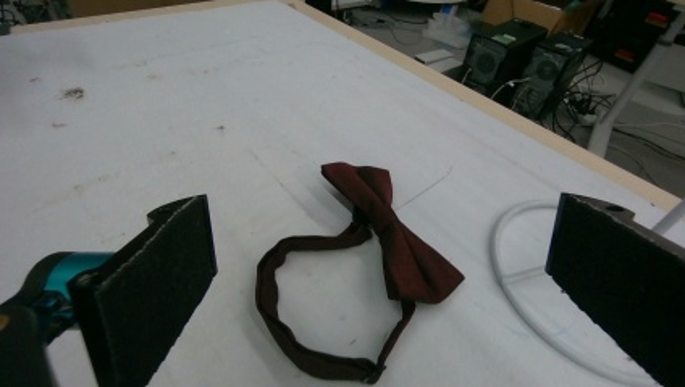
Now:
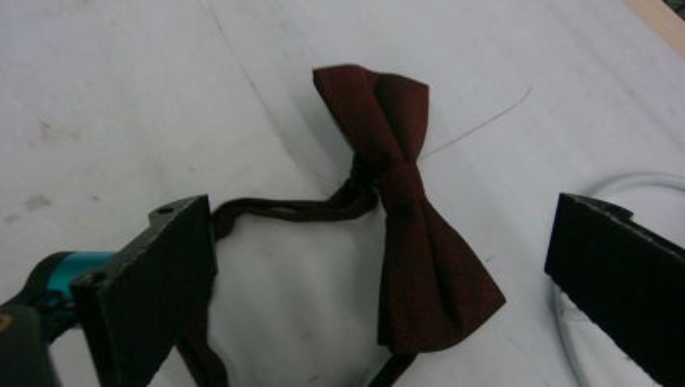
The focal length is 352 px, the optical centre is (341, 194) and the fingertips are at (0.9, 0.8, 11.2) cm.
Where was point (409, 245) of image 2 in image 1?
[395, 246]
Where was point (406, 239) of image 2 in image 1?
[392, 243]
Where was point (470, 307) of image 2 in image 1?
[441, 279]
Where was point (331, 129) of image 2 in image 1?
[335, 202]
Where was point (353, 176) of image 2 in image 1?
[353, 220]
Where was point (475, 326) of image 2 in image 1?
[448, 292]
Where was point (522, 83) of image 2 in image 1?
[446, 164]
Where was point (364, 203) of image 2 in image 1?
[363, 234]
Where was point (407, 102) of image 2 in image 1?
[378, 177]
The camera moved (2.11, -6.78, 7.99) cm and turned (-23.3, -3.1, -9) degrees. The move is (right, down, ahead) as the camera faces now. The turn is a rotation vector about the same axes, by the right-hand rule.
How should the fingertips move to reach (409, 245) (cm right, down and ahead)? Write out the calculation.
In image 1: (395, 246)
Lens distortion: small
With the camera's turn undone = (395, 246) rotated by (23.3, 3.1, 9) degrees = (419, 111)
Shift in y = 111 - 245 = -134 px
Pixels from centre = 111 - 194 = -83 px
Depth = (focal length * move down - pixels from centre * move ahead) / shift = (352 * (-6.78) - (-83) * 7.99) / (-134) = (-2386.56 - (-663.17)) / (-134) = -1723.39 / (-134) = 12.9 cm
Right of the camera = (x - centre x) * depth / focal length = (409 - 341) * 12.9 / 352 = 2.5 cm
Down from the camera = (y - centre y) * depth / focal length = (245 - 194) * 12.9 / 352 = 1.9 cm
From the fingertips = (right, down, depth) - fingertips = (2.5, 1.9, 12.9) - (0.9, 0.8, 11.2) = (1.6, 1.1, 1.7) cm
Between the fingers? maybe
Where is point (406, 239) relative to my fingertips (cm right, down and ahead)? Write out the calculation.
In image 1: (392, 243)
Lens distortion: small
With the camera's turn undone = (392, 243) rotated by (23.3, 3.1, 9) degrees = (416, 107)
Shift in y = 107 - 239 = -132 px
Pixels from centre = 107 - 194 = -87 px
Depth = (focal length * move down - pixels from centre * move ahead) / shift = (352 * (-6.78) - (-87) * 7.99) / (-132) = (-2386.56 - (-695.13)) / (-132) = -1691.43 / (-132) = 12.8 cm
Right of the camera = (x - centre x) * depth / focal length = (406 - 341) * 12.8 / 352 = 2.4 cm
Down from the camera = (y - centre y) * depth / focal length = (239 - 194) * 12.8 / 352 = 1.6 cm
From the fingertips = (right, down, depth) - fingertips = (2.4, 1.6, 12.8) - (0.9, 0.8, 11.2) = (1.5, 0.8, 1.6) cm
Between the fingers? maybe
